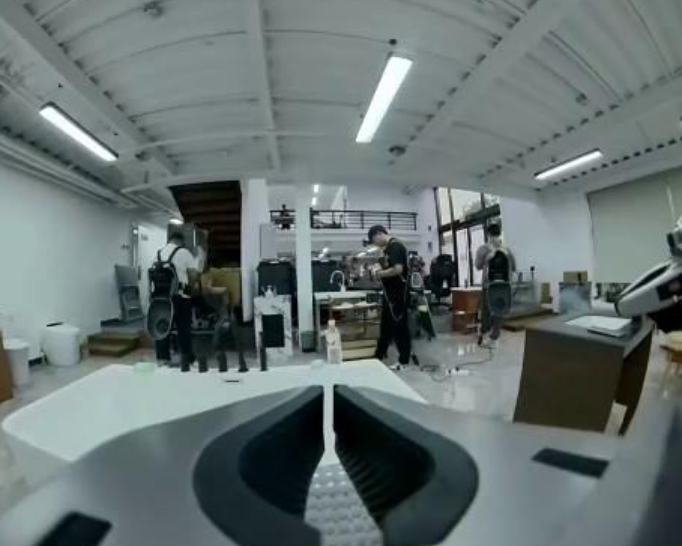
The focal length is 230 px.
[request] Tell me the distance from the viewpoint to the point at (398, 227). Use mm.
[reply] 5289
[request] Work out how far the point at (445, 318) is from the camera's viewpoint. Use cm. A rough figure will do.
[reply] 379
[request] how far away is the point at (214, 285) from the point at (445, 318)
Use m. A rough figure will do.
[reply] 3.80
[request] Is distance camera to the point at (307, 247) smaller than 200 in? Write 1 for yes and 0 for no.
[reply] 1
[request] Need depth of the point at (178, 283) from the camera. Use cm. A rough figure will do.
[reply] 211
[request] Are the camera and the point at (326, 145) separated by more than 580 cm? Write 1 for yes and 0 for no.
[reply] 0
